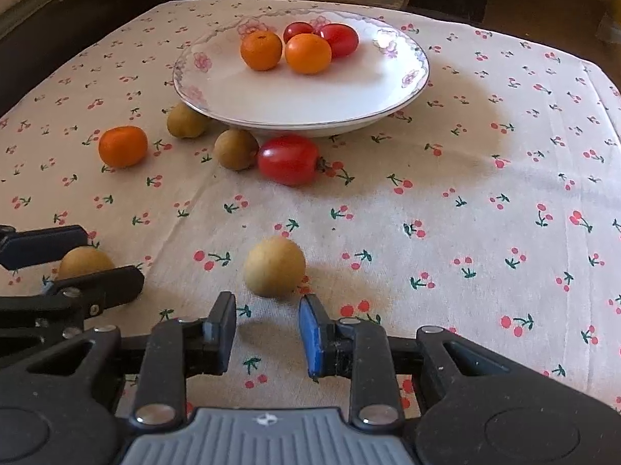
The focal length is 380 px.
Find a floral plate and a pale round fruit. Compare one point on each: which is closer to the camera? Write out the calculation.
Floral plate: at (363, 87), depth ≈ 26.8 cm
Pale round fruit: at (275, 264), depth ≈ 16.1 cm
Depths: 16.1 < 26.8
Answer: pale round fruit
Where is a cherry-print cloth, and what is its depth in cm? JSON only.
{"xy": [498, 211], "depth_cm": 19.1}
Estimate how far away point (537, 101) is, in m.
0.25
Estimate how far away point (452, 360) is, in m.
0.08
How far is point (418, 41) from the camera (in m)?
0.32
